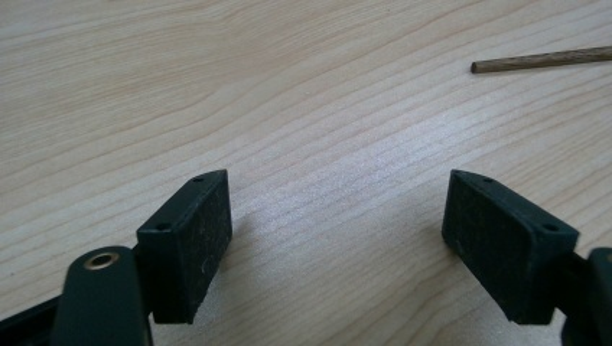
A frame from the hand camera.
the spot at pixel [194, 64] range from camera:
14.9 centimeters
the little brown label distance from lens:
Little brown label not found
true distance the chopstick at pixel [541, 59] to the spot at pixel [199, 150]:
15.6 centimeters
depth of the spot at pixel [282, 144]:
12.5 centimeters
